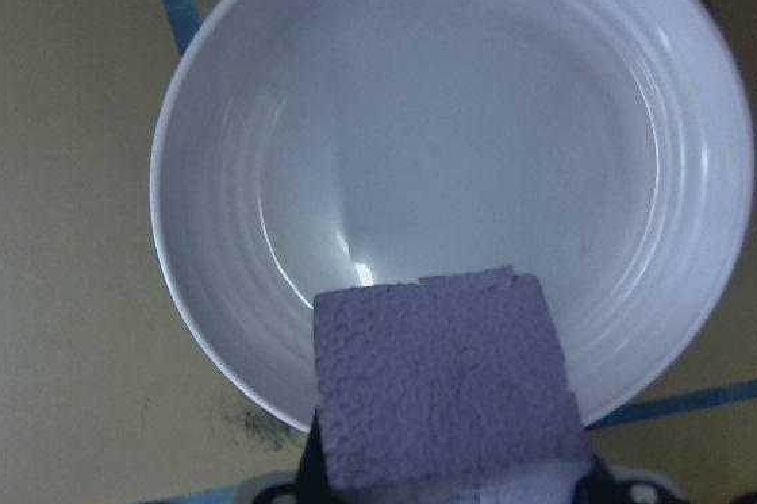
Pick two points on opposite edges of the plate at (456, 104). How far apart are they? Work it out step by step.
True span ≈ 19.2 cm
Edge pixels: (151, 165), (753, 151)
Span in the image = sqrt((753 - 151)^2 + (165 - 151)^2) = 602 px
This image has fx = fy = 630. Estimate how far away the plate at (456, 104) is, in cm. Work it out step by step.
Depth = focal length * true span / span in the image = 630 * 19.2 / 602 = 20.1 cm
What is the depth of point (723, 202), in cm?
21.4
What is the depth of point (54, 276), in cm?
23.7
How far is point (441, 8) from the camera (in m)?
0.201
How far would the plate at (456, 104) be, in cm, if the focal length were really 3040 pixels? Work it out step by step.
Depth = focal length * true span / span in the image = 3040 * 19.2 / 602 = 97.0 cm
